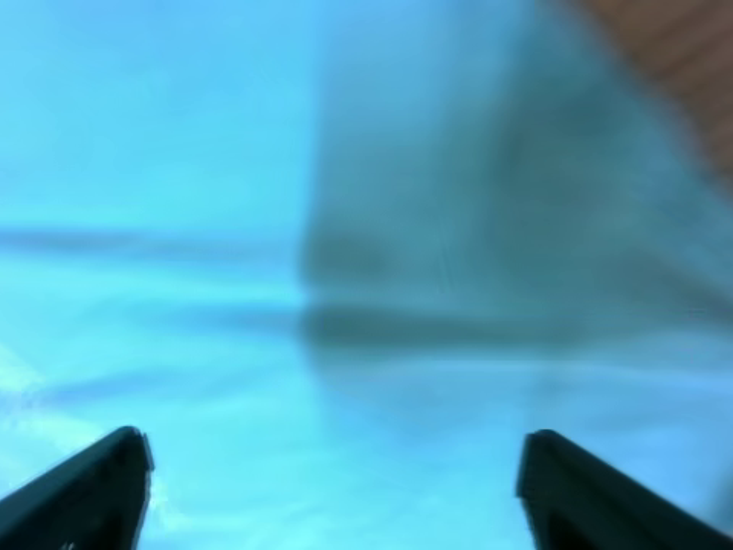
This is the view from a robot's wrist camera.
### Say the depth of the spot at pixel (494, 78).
It's about 133 mm away.

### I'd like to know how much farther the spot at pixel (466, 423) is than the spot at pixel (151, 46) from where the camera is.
38 mm farther.

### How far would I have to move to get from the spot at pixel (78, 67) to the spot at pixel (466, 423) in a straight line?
Around 178 mm.

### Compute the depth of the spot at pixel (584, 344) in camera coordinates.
Roughly 161 mm.

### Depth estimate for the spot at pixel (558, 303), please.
Maybe 156 mm.

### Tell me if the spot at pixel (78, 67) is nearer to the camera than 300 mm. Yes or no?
yes

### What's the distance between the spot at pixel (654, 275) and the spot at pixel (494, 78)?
The distance is about 73 mm.

